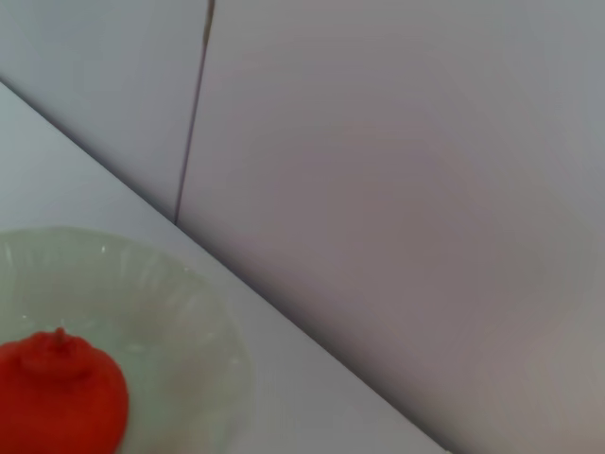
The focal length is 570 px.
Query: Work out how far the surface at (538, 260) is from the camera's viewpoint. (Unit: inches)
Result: 13.3 inches or so.
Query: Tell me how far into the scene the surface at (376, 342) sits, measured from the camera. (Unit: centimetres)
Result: It's 43.5 centimetres away.
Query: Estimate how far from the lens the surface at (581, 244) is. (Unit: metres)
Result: It's roughly 0.319 metres from the lens.
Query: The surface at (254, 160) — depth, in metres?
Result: Around 0.447 metres.
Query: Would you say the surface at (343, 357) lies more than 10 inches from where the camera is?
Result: yep
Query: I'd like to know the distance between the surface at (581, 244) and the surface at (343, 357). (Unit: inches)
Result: The distance is about 8.3 inches.
